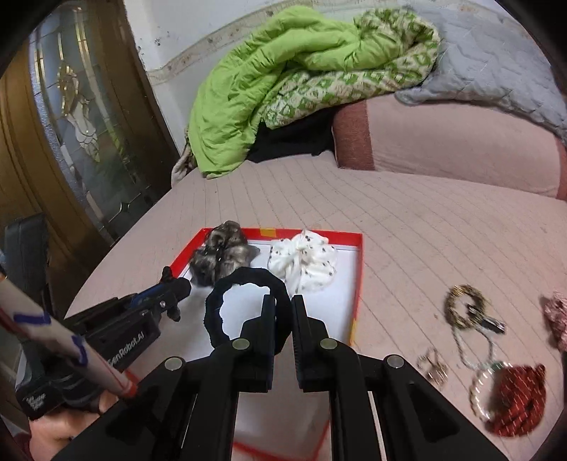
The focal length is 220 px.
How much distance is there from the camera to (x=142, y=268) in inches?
14.73

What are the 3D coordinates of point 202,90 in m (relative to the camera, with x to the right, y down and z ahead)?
(-0.265, -0.529, 0.581)

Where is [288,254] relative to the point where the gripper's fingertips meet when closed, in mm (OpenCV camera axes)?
(9, -26, 120)

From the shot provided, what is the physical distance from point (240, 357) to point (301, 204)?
1.158 feet

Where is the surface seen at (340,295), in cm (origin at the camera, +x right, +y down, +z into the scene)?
(6.8, 5.7, 23.5)

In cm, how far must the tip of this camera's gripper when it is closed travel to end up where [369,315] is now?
13.1

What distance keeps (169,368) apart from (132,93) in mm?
1186

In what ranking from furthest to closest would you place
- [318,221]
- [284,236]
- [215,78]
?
[215,78], [318,221], [284,236]

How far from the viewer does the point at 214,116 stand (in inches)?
20.78

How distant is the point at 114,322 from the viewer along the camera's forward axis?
9.9cm

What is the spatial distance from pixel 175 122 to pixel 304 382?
1232mm

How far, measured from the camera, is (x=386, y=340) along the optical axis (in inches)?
7.28

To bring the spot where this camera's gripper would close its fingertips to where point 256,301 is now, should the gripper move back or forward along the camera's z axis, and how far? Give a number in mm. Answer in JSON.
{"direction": "forward", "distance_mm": 124}

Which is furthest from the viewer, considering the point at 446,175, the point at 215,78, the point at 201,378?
the point at 215,78

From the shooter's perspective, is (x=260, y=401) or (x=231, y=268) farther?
(x=231, y=268)

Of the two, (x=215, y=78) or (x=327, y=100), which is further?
(x=215, y=78)

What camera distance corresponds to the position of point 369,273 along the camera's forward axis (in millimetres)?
251

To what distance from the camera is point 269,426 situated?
0.144 m

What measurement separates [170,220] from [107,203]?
0.551 meters

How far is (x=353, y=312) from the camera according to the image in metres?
0.208

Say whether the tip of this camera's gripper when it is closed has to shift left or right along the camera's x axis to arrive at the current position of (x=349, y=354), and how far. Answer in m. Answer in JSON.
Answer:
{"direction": "right", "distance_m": 0.026}

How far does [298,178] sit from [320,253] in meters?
0.274

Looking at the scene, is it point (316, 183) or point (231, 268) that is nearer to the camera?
point (231, 268)

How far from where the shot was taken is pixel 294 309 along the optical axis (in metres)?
0.109

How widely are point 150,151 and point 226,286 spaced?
1.073 meters

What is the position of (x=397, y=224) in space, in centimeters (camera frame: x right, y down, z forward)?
(18.1, -3.1, 30.0)

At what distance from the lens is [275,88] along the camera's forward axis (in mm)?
509
